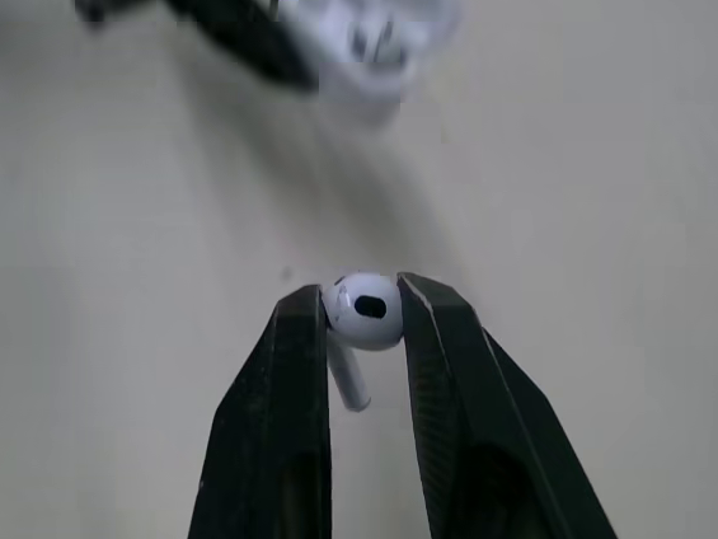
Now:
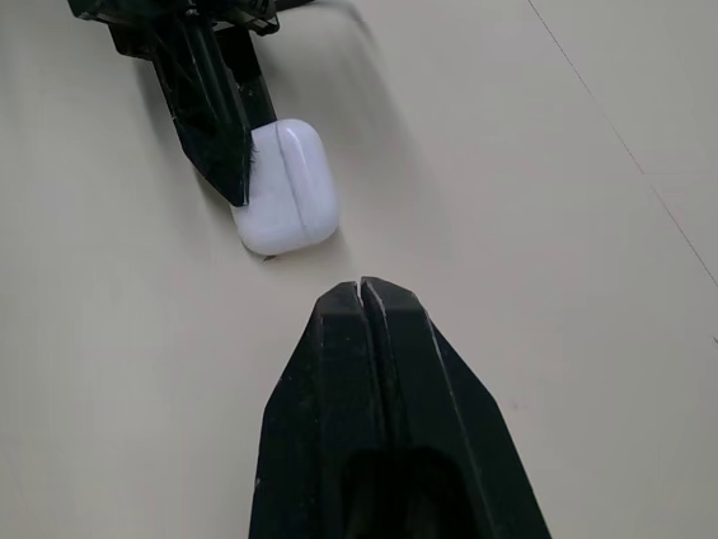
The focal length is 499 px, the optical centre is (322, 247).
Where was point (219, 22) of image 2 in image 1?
moved
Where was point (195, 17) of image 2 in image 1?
moved
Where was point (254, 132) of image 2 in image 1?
moved
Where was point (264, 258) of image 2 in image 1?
moved
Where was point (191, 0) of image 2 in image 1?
moved
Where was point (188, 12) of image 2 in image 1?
moved
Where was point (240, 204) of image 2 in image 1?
moved
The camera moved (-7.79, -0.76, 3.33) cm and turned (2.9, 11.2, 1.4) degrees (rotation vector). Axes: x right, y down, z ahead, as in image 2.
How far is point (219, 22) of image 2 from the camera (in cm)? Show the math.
Match in image 1: it moved, so can't triangulate
Depth by eye ≈ 21.2 cm
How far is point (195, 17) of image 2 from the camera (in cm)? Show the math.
Match in image 1: it moved, so can't triangulate
Depth by eye ≈ 19.7 cm
